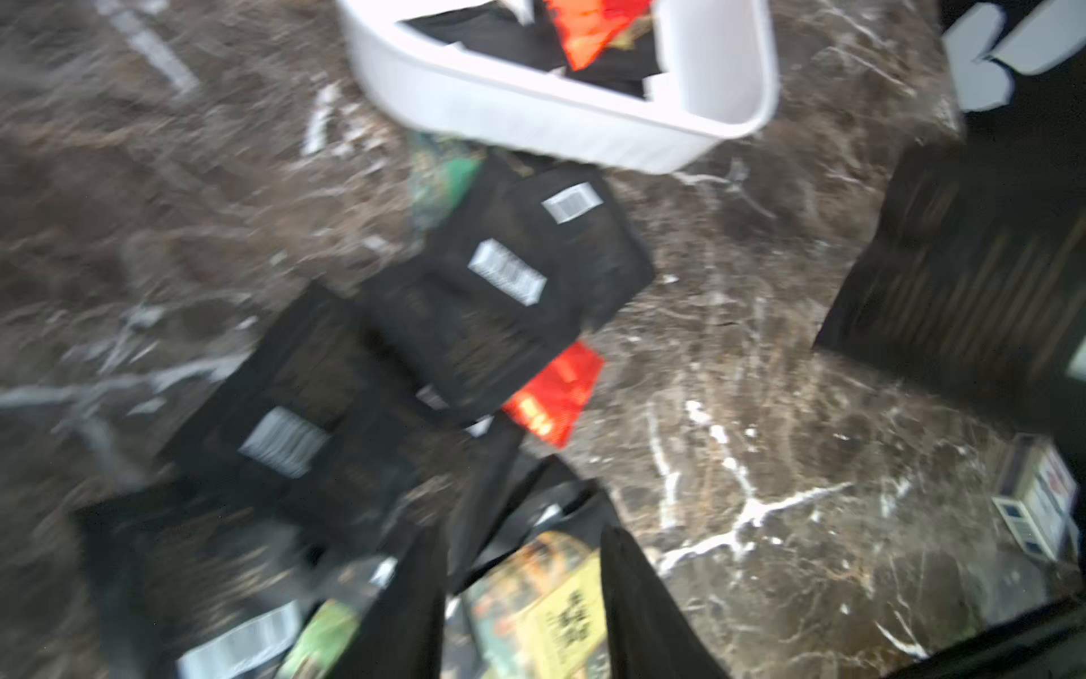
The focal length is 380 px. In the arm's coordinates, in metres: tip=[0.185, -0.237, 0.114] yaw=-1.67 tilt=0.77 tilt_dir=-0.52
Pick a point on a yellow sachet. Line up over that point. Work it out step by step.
Yellow sachet: pixel (564, 612)
Going straight down, the gripper lands at: (463, 489)
Offset right in the picture ≈ 0.048 m
Offset up in the picture ≈ -0.052 m
Picture right, in the arm's axes = (cos(yaw), sin(yaw)) = (cos(-1.67), sin(-1.67)) = (-0.099, -0.995)
Picture up, in the arm's axes = (-sin(yaw), cos(yaw)) = (0.995, -0.099)
Move = offset right * picture right + offset up * picture up = 0.048 * (-0.099, -0.995) + (-0.052) * (0.995, -0.099) = (-0.056, -0.043) m
New position = tip + move = (0.185, -0.237) + (-0.056, -0.043) = (0.129, -0.280) m
Distance to move = sqrt((-0.056)^2 + (-0.043)^2) = 0.071 m
Lined up before the move (within 0.02 m)? 0.071 >= 0.02, so no
